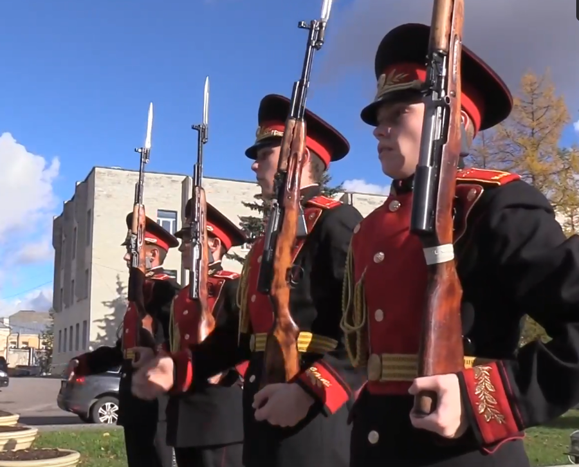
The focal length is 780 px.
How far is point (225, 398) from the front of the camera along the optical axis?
4.35 m

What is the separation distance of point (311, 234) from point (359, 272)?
864mm

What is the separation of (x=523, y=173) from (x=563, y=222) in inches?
59.4

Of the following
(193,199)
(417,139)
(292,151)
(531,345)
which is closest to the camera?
(531,345)

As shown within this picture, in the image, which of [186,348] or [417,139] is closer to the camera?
[417,139]

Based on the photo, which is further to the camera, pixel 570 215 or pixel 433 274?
pixel 570 215

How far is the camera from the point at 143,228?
24.3 ft

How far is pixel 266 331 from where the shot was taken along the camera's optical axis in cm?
321

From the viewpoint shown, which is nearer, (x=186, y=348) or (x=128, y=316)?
(x=186, y=348)

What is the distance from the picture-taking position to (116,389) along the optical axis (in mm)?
14445

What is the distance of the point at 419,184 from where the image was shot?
6.23ft

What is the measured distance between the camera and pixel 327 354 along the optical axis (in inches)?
109

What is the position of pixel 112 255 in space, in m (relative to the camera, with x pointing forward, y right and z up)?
(35.00, -7.94, -0.97)

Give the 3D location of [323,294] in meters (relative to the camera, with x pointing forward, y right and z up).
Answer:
(3.08, 0.13, -0.24)

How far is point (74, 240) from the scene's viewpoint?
132 feet

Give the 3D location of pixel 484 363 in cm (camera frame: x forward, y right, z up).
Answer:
(197, 49, -33)

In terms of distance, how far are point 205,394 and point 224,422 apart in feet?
0.63

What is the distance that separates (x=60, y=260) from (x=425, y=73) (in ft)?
148

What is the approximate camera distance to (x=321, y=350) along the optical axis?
3.01 meters

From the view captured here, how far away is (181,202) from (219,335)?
30497 mm

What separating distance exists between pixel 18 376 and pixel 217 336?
2091 inches

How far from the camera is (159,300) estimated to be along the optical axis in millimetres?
6480

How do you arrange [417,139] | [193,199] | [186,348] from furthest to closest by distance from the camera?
[193,199], [186,348], [417,139]
